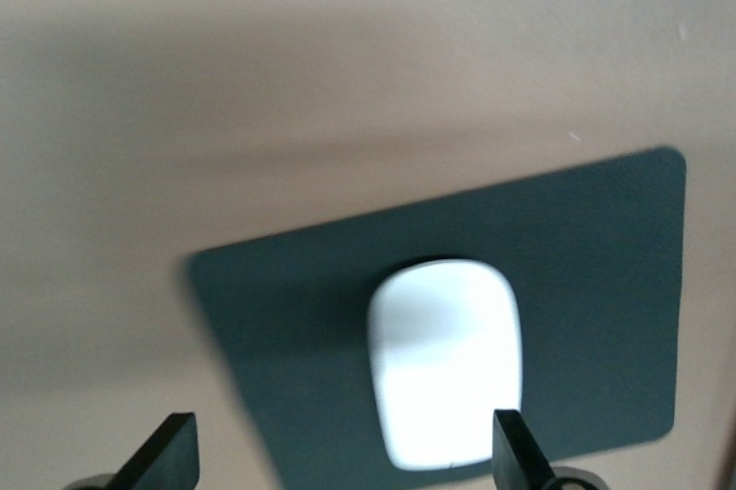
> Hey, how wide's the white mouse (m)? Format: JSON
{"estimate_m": 0.068}
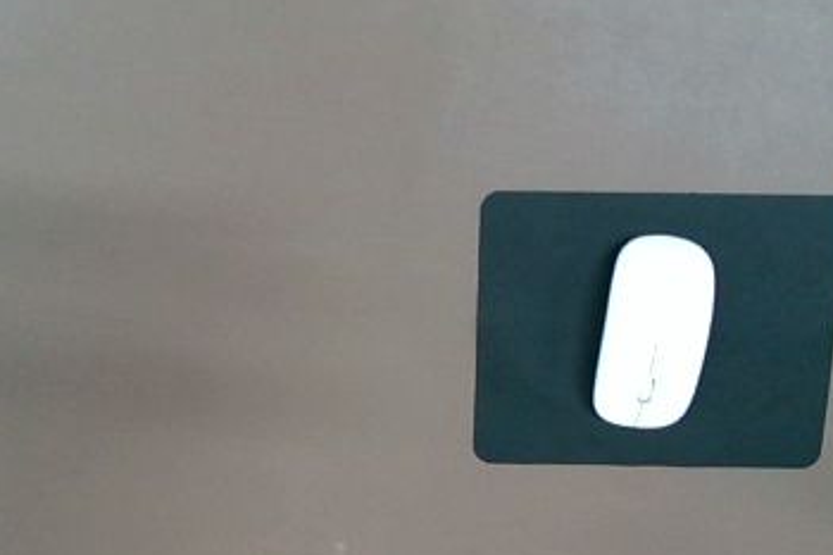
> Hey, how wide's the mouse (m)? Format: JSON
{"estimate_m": 0.060}
